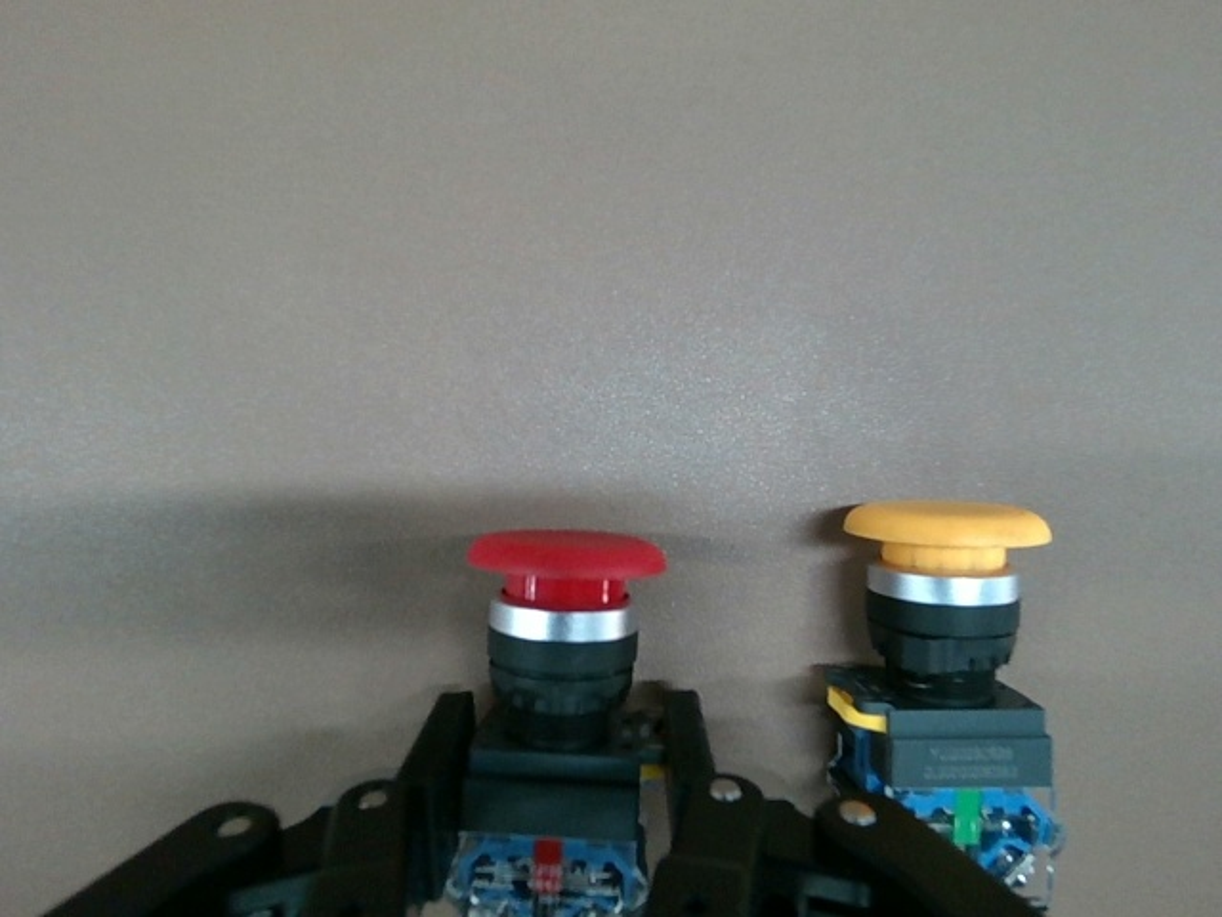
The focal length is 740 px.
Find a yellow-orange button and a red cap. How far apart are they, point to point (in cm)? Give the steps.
Yellow-orange button: at (951, 631), depth ≈ 14.0 cm
Red cap: at (569, 554), depth ≈ 13.5 cm
Gap in the image plane ≈ 7.4 cm
Depth gap = 14.0 - 13.5 = 0.5 cm
Straight-line distance = √(gap in the image plane² + depth gap²) = √(7.4² + 0.5²) = 7.4 cm
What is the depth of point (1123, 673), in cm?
17.0
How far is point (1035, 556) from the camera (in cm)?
16.9
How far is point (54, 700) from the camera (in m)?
0.156
